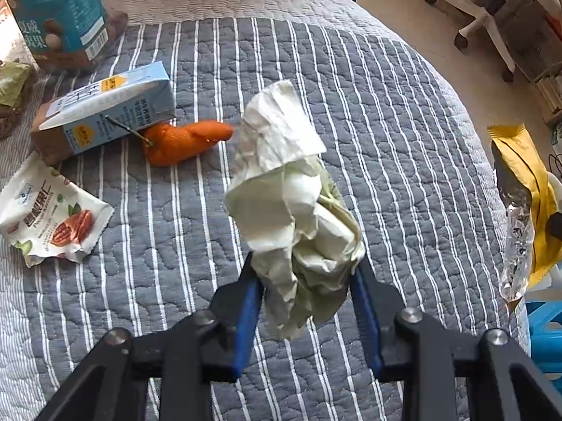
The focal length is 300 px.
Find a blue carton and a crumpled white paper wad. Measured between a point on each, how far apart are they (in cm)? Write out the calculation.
Blue carton: at (112, 115), depth ≈ 18.0 cm
Crumpled white paper wad: at (295, 197), depth ≈ 10.1 cm
Offset across the image ≈ 14.9 cm
Depth offset = 18.0 - 10.1 = 7.9 cm
Straight-line distance = √(offset across the image² + depth offset²) = √(14.9² + 7.9²) = 16.9 cm
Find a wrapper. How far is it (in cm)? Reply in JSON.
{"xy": [524, 192], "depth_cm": 15.8}
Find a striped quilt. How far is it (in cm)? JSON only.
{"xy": [391, 115], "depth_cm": 32.0}
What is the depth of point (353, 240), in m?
0.106
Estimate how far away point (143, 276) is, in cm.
18.4
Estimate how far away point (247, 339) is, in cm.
7.6
